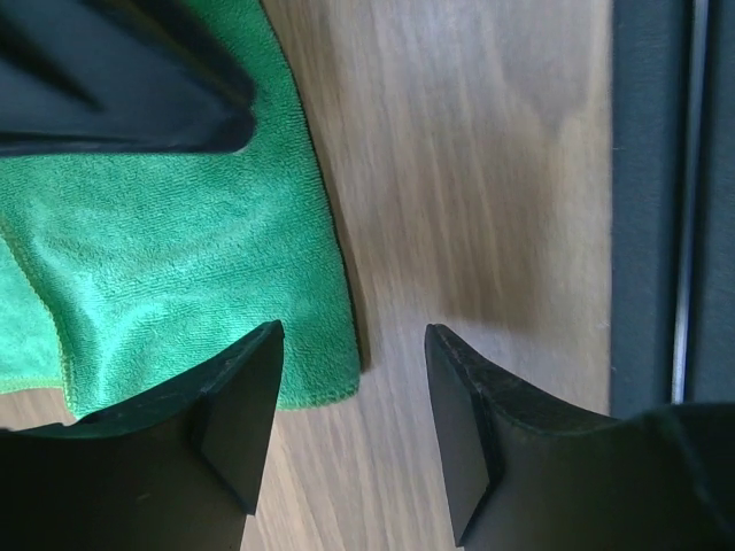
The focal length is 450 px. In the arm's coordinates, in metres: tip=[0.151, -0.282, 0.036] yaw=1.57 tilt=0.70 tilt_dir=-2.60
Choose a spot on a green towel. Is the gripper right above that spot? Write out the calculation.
Green towel: pixel (141, 261)
Going straight down, the gripper lands at: (379, 307)
Offset right in the image: about -0.099 m
Offset up in the image: about 0.013 m
Image right, in the arm's axes = (cos(yaw), sin(yaw)) = (cos(1.57), sin(1.57)) = (0.001, 1.000)
Image up, in the arm's axes = (-sin(yaw), cos(yaw)) = (-1.000, 0.001)
Move = offset right * image right + offset up * image up = -0.099 * (0.001, 1.000) + 0.013 * (-1.000, 0.001) = (-0.013, -0.099) m
New position = tip + move = (0.151, -0.282) + (-0.013, -0.099) = (0.138, -0.381) m
Length of the move = sqrt((-0.013)^2 + (-0.099)^2) = 0.100 m
Lined up (within 0.02 m)? 0.100 >= 0.02, so no
